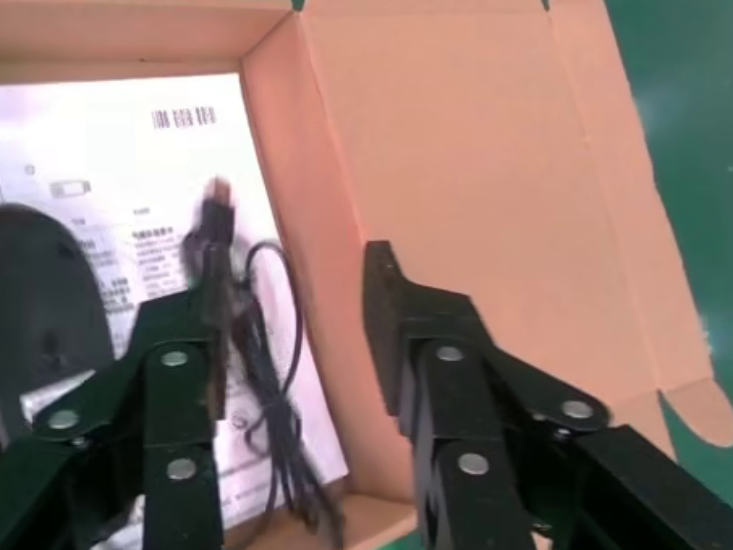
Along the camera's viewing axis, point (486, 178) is 36.8 centimeters out.
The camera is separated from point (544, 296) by 37.7 centimeters.
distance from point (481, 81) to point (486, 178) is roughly 5.2 centimeters
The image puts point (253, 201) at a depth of 34.4 centimeters.
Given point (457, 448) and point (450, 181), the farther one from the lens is point (450, 181).
